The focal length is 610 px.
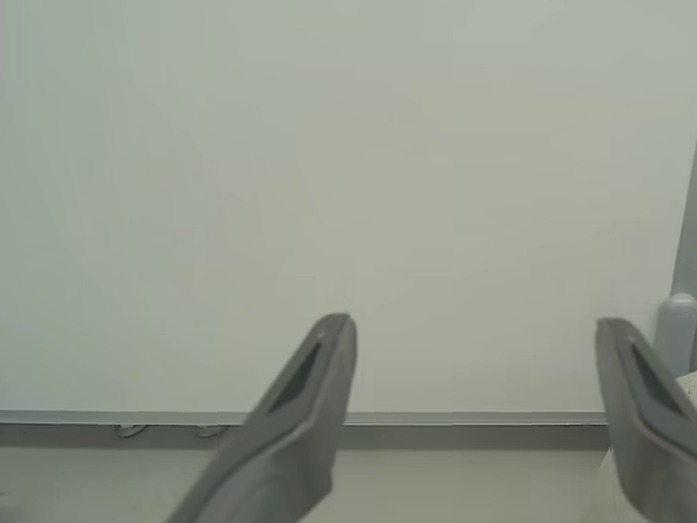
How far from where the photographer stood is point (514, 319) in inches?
24.83

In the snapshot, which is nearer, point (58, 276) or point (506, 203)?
point (506, 203)

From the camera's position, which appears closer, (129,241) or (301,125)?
(301,125)

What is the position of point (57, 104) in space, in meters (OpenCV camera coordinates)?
(-0.268, -0.144, 0.630)

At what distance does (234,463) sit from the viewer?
0.266ft

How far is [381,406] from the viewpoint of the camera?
71.4cm

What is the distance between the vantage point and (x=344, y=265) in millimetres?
644

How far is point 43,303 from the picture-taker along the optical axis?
737 millimetres

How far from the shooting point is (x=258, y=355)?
0.714 meters

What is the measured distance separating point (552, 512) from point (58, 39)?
2.273 feet

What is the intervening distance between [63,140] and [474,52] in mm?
403

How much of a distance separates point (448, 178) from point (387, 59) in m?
0.118

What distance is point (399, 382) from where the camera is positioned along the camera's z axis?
69.5cm

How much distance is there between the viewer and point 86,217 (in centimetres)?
67.8

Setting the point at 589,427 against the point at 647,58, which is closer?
the point at 647,58

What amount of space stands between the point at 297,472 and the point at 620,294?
1.929 ft

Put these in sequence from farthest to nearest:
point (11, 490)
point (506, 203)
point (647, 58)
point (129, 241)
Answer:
1. point (11, 490)
2. point (129, 241)
3. point (506, 203)
4. point (647, 58)

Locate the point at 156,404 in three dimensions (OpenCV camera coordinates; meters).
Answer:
(-0.235, 0.178, 0.776)

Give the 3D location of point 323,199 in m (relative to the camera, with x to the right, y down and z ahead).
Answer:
(-0.022, -0.061, 0.618)

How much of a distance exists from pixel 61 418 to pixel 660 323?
0.741 metres

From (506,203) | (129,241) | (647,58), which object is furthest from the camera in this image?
(129,241)

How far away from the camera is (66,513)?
763 millimetres

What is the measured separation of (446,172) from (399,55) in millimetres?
110
